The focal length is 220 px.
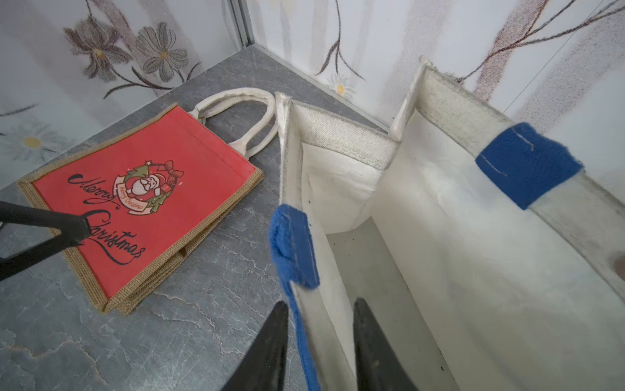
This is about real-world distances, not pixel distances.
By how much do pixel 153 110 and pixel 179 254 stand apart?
313mm

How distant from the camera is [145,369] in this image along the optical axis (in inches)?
10.30

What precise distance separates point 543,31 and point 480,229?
242 mm

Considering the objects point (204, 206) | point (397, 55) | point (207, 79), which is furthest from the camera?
point (207, 79)

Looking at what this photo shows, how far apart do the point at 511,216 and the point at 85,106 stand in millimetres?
688

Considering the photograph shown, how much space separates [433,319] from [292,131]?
0.927 ft

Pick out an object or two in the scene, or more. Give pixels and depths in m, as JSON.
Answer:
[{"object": "blue handle", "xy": [292, 243], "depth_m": 0.096}]

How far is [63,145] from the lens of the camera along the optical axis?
44.8 cm

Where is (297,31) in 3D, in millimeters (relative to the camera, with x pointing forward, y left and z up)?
(475, 44, 318)

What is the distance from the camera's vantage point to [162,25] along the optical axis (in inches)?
18.17

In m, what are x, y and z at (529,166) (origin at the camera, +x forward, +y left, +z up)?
(0.125, -0.120, 0.012)

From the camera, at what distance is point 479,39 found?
28.6 centimetres

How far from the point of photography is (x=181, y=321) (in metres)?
0.28

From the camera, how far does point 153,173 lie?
0.36m

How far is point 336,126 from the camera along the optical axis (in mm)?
134

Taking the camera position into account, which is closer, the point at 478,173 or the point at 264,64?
the point at 478,173

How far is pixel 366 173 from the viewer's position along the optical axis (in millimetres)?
155

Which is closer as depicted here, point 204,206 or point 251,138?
point 204,206
